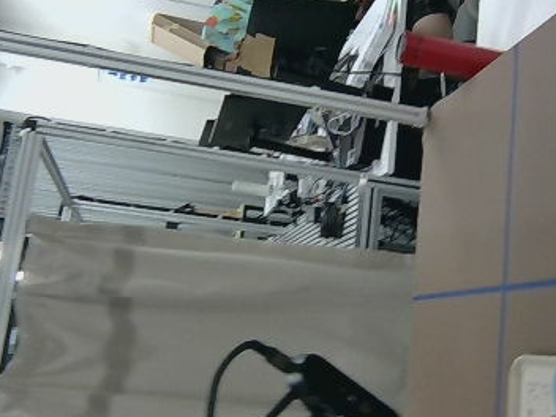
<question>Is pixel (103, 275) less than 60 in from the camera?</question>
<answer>no</answer>
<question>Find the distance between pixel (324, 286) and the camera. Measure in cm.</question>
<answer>205.2</answer>
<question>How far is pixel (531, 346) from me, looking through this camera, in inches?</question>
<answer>39.3</answer>
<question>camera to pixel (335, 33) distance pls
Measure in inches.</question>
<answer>91.4</answer>
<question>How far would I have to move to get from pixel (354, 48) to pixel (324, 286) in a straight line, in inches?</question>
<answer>41.2</answer>
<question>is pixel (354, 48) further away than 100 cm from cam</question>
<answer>yes</answer>
